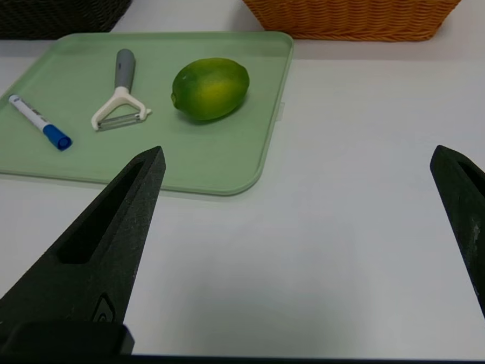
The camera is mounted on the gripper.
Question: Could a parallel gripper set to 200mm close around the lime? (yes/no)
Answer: yes

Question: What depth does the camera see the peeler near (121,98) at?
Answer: Depth: 428mm.

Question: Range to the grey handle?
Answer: 465mm, roughly.

